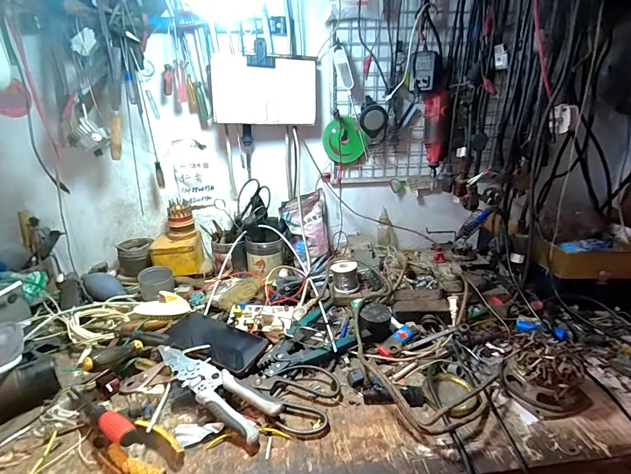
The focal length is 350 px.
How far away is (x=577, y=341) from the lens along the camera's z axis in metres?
0.59

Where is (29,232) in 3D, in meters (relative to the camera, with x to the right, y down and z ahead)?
(-0.622, -0.010, 0.766)

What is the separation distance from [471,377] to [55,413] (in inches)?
22.56

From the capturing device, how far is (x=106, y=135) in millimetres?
709

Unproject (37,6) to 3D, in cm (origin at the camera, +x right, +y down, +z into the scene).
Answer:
(-48.0, -39.7, 60.7)

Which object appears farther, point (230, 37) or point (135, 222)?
point (135, 222)

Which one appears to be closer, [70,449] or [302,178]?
[70,449]

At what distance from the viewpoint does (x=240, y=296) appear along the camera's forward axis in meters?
0.69

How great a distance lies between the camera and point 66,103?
2.266 feet

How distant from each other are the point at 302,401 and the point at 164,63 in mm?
661

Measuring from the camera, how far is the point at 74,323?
0.60m

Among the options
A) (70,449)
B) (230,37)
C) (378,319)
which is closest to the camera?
(70,449)

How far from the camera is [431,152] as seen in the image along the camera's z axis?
803mm

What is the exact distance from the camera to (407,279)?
70.9cm

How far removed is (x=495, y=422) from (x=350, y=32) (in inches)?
29.07

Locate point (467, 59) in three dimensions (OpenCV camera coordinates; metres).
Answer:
(0.311, -0.363, 0.722)

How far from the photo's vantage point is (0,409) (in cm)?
45.0

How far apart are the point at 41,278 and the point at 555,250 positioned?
1.01 metres

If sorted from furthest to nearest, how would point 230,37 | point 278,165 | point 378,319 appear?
point 278,165 → point 230,37 → point 378,319

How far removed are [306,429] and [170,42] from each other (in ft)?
2.30

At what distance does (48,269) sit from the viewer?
0.78 metres

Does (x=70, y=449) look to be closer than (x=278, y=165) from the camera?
Yes

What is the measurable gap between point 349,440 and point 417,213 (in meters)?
0.62
